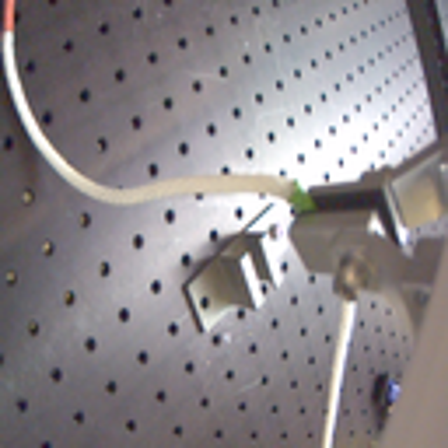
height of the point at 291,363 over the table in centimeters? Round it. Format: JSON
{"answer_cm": 0}

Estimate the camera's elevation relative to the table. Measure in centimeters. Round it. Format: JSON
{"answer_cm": 21}

